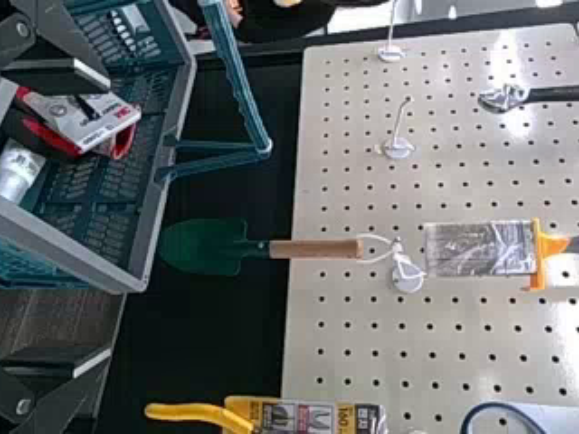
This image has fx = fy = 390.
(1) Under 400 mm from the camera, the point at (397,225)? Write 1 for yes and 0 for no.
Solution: 0
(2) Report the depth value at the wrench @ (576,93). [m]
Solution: 0.411 m
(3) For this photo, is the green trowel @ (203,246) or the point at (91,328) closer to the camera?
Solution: The green trowel @ (203,246)
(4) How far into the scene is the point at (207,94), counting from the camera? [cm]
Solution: 67.7 cm
